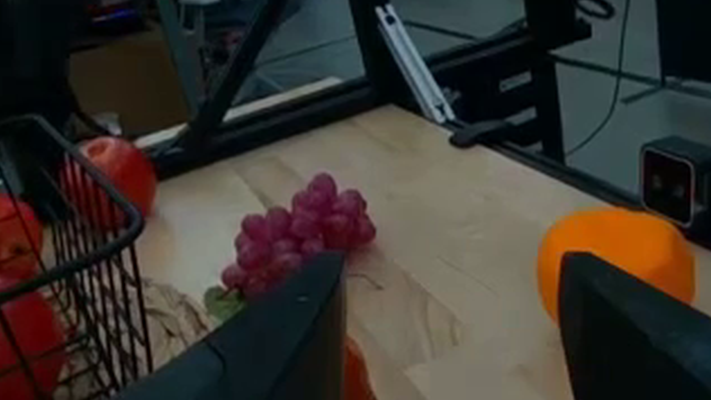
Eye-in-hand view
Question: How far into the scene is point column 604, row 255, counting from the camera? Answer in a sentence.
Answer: Along the camera's viewing axis, point column 604, row 255 is 36.3 cm out.

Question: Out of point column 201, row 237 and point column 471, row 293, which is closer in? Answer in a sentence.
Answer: The nearer to the camera, of point column 201, row 237 and point column 471, row 293, is point column 471, row 293.

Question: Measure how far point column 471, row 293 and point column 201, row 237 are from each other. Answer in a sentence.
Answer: Between point column 471, row 293 and point column 201, row 237, the distance is 26.3 cm.

